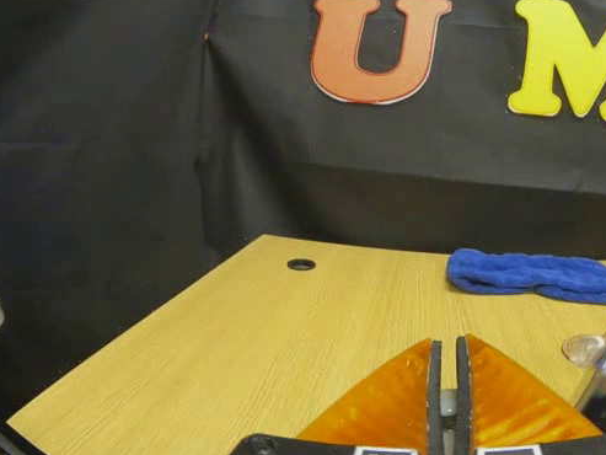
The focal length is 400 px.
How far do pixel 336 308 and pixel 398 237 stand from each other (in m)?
0.301

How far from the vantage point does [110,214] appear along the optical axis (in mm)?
766

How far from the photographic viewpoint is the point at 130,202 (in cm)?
79.5

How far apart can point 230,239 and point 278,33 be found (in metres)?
0.544

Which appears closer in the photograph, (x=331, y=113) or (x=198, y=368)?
(x=198, y=368)

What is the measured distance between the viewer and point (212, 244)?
93.0 centimetres

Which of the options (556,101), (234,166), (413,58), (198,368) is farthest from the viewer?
(234,166)

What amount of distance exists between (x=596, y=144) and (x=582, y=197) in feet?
0.416

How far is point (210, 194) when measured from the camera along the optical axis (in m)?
0.909

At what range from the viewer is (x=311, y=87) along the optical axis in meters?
0.795

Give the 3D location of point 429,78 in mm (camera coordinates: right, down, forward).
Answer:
(241, -341, 703)

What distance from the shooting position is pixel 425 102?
712 mm

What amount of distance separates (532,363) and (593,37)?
2.336 feet

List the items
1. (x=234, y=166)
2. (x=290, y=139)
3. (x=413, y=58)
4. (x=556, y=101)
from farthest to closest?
(x=234, y=166), (x=290, y=139), (x=413, y=58), (x=556, y=101)

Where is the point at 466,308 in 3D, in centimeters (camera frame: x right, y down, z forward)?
(23.2, 14.1, 53.4)

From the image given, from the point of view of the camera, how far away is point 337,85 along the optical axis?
30.54 inches

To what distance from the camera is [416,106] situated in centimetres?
72.1

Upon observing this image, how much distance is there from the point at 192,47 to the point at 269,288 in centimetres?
63.6

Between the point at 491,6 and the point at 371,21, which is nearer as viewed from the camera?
the point at 491,6

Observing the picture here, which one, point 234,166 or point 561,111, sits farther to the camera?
point 234,166

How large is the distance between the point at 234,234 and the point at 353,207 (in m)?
0.305

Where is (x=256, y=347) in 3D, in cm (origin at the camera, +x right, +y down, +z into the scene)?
(-6.4, 16.0, 45.1)

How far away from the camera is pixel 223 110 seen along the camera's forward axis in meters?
0.873
